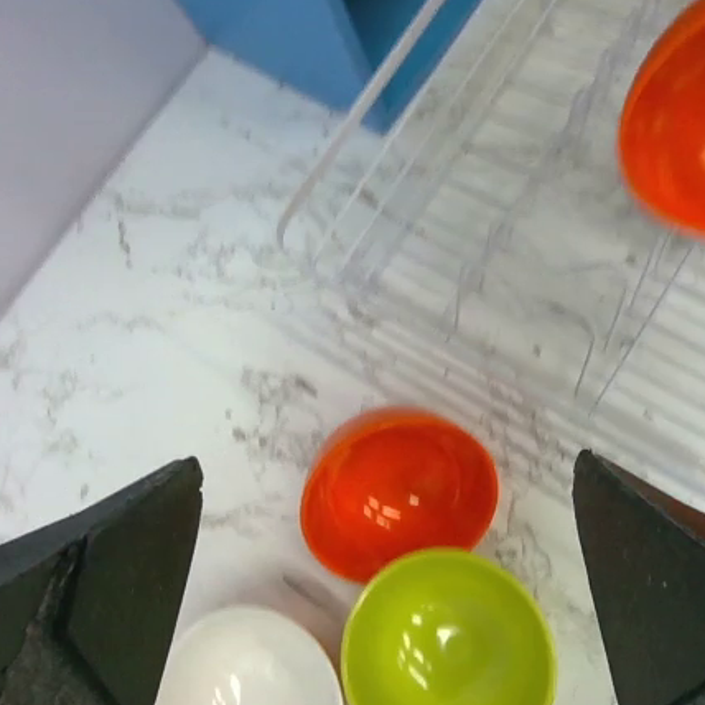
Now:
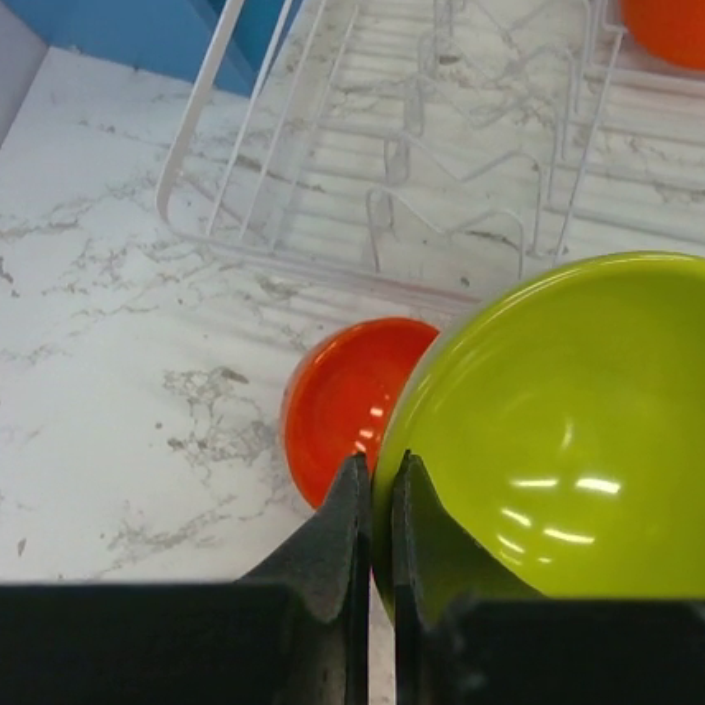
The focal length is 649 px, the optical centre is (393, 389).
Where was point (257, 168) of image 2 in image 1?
[373, 204]
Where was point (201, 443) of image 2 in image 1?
[262, 441]
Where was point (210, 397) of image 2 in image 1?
[279, 400]
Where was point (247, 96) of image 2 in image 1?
[379, 133]
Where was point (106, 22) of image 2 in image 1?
[266, 43]
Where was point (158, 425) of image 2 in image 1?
[228, 415]
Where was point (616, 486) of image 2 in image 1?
hidden
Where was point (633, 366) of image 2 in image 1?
hidden
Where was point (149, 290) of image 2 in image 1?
[247, 290]
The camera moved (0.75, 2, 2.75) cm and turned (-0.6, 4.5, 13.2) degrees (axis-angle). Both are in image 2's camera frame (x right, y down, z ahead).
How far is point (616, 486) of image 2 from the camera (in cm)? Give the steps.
Match in image 1: hidden, so can't triangulate
Depth by eye: about 17.8 cm
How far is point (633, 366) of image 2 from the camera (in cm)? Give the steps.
Match in image 1: hidden, so can't triangulate
Depth by eye: about 16.7 cm
